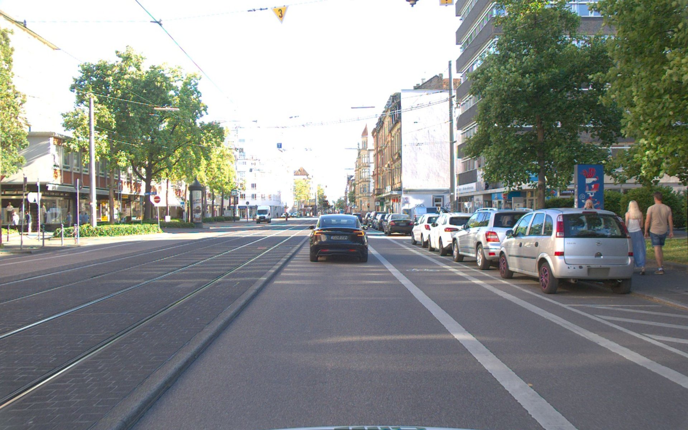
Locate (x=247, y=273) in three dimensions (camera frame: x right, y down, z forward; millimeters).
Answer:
(-2505, 1446, 14242)

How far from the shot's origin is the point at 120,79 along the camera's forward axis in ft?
164

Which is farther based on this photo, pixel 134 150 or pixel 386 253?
pixel 134 150

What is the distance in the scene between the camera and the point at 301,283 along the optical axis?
12840 millimetres

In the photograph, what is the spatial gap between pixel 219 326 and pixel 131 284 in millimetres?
5741

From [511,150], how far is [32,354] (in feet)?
75.6

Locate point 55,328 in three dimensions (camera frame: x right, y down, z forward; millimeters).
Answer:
(-4065, 1541, 7984)

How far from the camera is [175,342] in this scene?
22.6 feet

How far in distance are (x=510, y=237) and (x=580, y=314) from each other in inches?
195

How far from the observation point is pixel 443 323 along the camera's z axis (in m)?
8.28

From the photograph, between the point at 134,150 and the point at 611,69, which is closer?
the point at 611,69

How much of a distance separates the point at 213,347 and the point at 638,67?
15544mm

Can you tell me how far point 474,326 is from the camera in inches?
312

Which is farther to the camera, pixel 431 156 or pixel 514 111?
pixel 431 156

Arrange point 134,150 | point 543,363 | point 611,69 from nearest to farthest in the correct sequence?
point 543,363, point 611,69, point 134,150

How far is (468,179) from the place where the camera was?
59.1 metres

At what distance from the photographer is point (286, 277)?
46.1 feet

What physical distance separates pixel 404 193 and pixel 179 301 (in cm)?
6175

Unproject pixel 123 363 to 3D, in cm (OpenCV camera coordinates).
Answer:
(-236, 152, 606)

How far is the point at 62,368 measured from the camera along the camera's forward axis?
595 centimetres

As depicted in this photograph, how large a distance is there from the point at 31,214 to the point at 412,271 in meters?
42.9

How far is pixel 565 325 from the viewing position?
26.8 ft

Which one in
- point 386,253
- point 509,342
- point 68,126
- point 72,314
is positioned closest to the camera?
point 509,342
